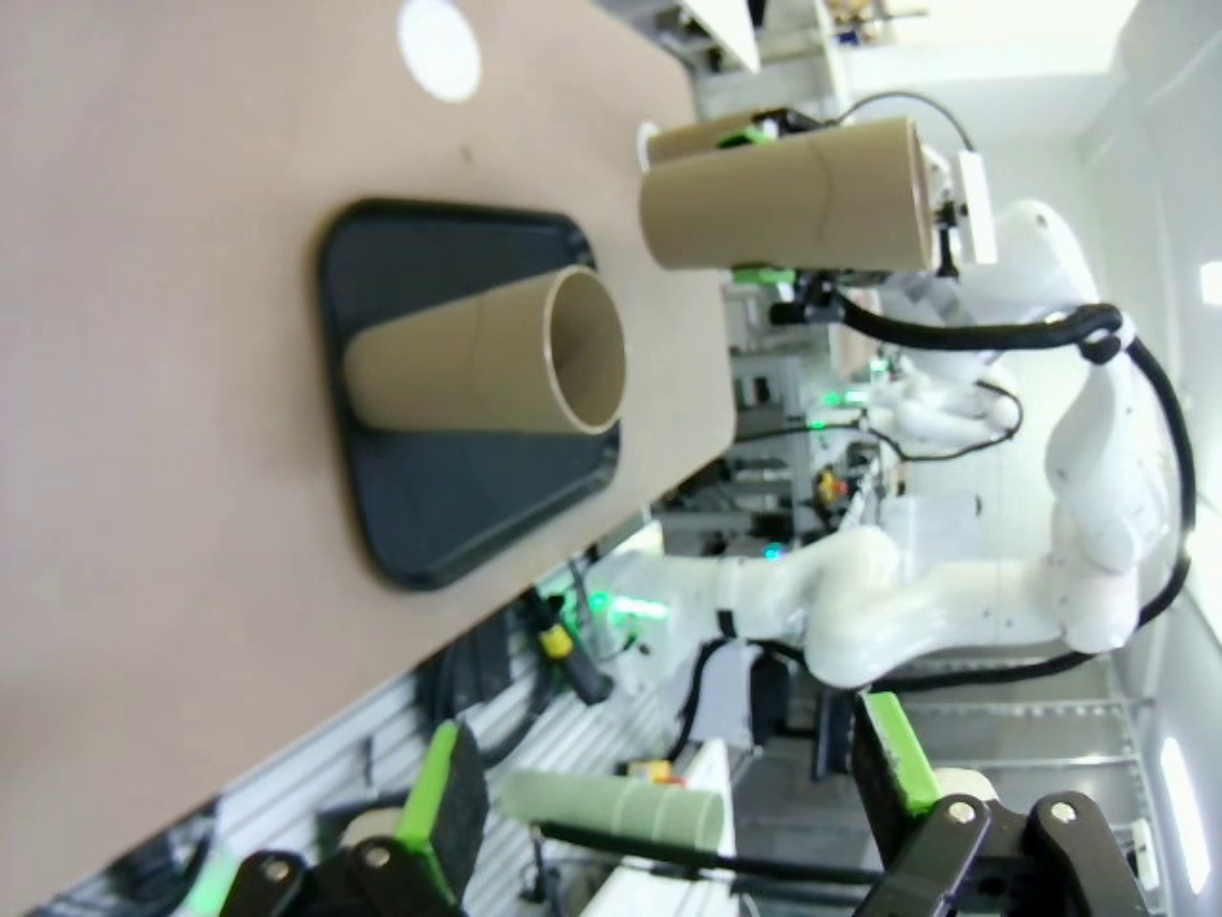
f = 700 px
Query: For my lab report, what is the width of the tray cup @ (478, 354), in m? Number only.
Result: 0.072
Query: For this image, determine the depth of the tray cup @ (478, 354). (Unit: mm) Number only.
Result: 337
